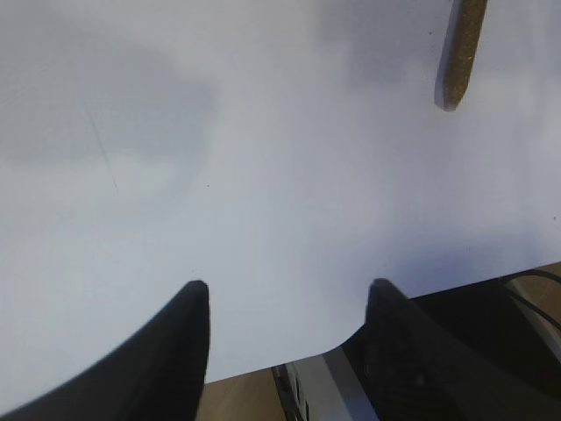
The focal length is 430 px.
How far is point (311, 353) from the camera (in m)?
0.301
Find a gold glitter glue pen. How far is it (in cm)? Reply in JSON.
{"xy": [470, 15], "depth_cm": 25.2}
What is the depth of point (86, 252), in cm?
26.8
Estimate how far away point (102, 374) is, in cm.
7.4
